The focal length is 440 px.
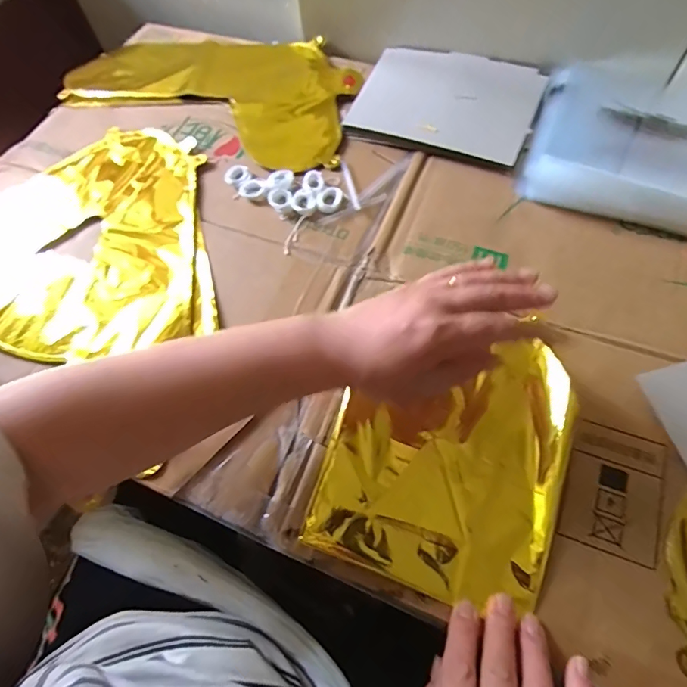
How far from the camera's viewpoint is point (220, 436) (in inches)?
14.11

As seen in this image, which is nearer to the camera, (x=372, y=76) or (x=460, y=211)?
(x=460, y=211)

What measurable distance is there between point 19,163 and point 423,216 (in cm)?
50.3

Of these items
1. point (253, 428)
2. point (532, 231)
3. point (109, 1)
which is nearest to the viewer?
point (253, 428)

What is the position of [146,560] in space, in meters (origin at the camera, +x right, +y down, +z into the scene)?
(-0.205, 0.225, 0.460)

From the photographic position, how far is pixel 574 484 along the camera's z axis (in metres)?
0.33

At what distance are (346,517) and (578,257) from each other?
313 millimetres

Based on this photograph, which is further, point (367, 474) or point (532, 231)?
point (532, 231)

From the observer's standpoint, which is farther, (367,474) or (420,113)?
(420,113)

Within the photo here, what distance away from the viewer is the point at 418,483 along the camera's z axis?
33.1cm

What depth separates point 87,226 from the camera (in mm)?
471

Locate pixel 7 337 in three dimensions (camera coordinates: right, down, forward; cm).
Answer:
(-31.2, -0.6, 41.1)

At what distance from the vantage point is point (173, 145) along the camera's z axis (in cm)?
52.6

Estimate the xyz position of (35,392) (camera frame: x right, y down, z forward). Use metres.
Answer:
(-0.167, 0.026, 0.240)

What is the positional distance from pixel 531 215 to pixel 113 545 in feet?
1.86

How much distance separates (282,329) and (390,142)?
33.5 cm

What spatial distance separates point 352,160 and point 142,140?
9.98 inches

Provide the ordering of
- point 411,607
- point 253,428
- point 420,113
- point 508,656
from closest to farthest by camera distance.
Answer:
1. point 508,656
2. point 411,607
3. point 253,428
4. point 420,113

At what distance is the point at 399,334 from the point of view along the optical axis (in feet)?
0.88

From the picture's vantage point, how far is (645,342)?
0.37 metres

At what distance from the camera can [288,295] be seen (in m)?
0.42

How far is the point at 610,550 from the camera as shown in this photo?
0.31m

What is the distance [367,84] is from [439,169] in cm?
16.4
